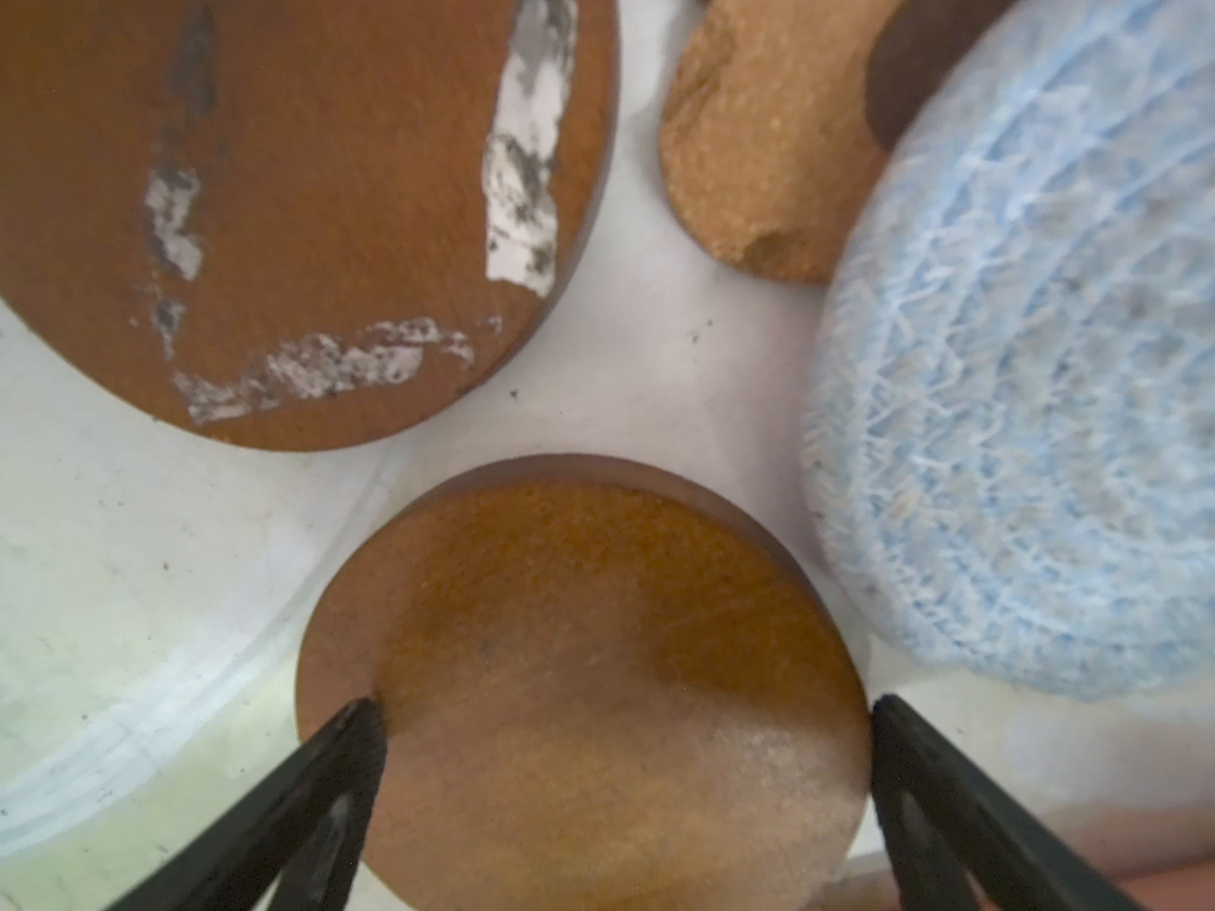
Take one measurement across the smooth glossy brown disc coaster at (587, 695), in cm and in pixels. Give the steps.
Real size ≈ 10.2 cm
Opposite edges: (295, 683), (860, 683)
Apparent size = 860 - 295 = 565 px
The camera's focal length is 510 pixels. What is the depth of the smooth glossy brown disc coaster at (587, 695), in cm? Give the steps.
Depth = focal length · real size / apparent size = 510 · 10.2 / 565 = 9.2 cm
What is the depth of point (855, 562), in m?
0.075
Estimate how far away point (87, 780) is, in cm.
12.7
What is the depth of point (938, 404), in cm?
6.8
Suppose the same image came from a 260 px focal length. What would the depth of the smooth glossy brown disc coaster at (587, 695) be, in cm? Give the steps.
Depth = focal length · real size / apparent size = 260 · 10.2 / 565 = 4.7 cm
